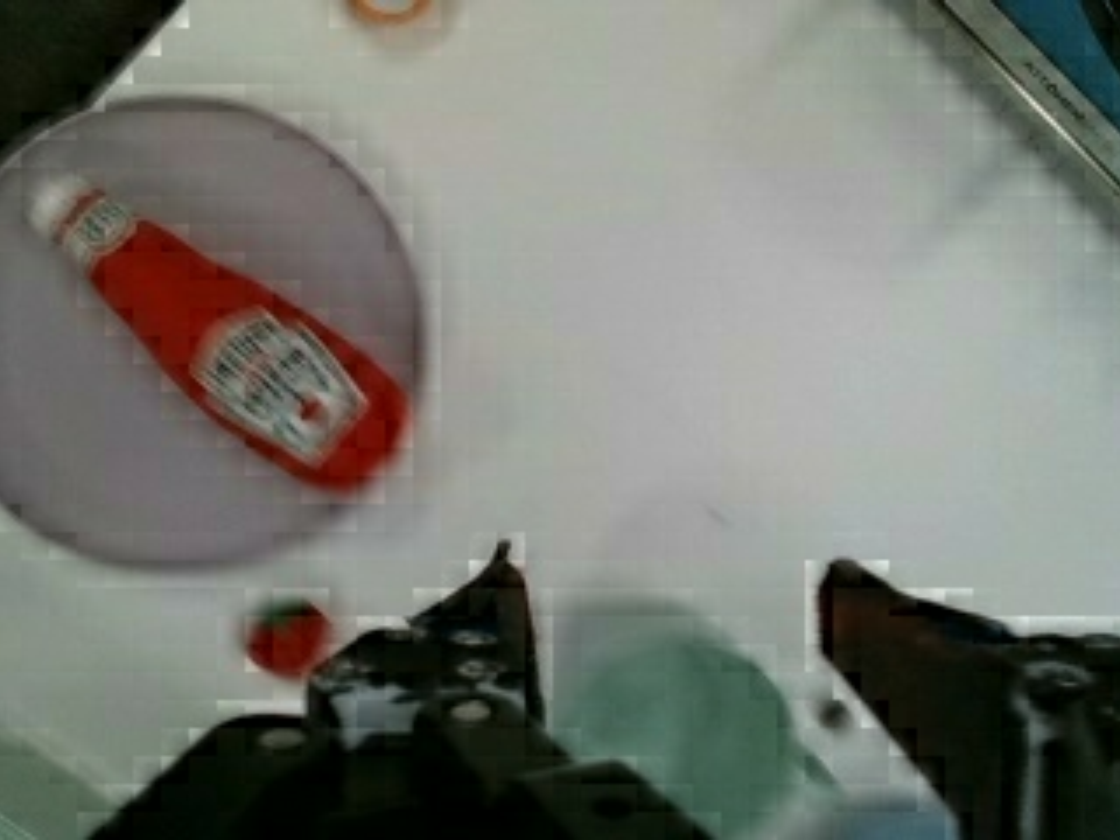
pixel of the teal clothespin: Teal clothespin not found
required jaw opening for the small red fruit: 4.5 cm
